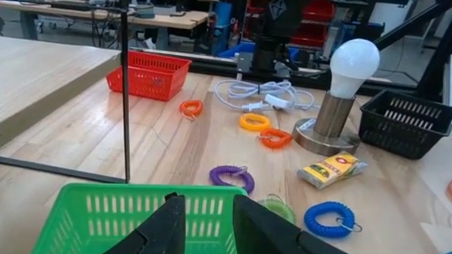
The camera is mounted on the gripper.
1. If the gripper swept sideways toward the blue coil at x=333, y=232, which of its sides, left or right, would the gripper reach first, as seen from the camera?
Left.
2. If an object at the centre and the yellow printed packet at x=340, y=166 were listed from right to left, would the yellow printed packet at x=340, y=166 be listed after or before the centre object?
Before.
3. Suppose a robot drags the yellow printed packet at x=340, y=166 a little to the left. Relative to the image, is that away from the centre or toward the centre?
Toward the centre.
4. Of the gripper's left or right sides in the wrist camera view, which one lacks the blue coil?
Left.
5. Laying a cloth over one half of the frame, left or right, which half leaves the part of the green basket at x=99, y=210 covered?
Left.
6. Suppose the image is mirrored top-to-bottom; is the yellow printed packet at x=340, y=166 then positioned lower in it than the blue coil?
Yes.
